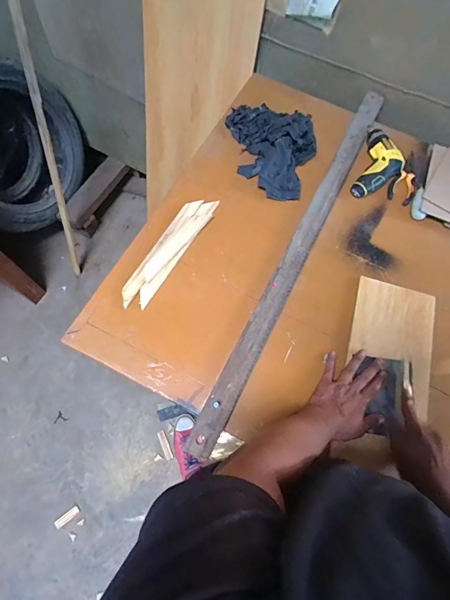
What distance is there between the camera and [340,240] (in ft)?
2.481

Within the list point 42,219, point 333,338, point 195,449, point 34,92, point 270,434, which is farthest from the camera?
point 42,219

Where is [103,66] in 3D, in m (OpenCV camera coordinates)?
(-0.437, -0.840, 1.237)

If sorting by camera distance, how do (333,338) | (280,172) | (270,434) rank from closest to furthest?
(270,434), (333,338), (280,172)

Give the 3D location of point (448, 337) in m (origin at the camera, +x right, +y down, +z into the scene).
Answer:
(0.437, 0.073, 0.681)

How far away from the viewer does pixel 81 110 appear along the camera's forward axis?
55.71 inches

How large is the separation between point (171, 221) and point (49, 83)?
1037 millimetres

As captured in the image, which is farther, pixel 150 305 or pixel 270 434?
pixel 150 305

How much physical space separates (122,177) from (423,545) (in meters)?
1.684

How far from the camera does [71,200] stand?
1585mm

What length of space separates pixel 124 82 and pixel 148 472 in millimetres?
1437

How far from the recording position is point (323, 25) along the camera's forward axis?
2.797 ft

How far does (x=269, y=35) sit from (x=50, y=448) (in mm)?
1521

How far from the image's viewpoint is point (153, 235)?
74.2 cm

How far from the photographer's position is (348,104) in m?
0.926

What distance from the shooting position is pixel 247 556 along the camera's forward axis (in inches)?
7.22

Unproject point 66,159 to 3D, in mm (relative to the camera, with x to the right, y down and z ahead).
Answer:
(-686, -611, 1491)

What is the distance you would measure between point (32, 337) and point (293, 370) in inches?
47.30

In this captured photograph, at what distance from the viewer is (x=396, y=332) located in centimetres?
67.8

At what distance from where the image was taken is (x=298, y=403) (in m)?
0.661

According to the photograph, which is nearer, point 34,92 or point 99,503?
point 34,92

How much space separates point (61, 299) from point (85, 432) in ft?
1.913

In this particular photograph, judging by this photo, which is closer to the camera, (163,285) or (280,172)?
(163,285)
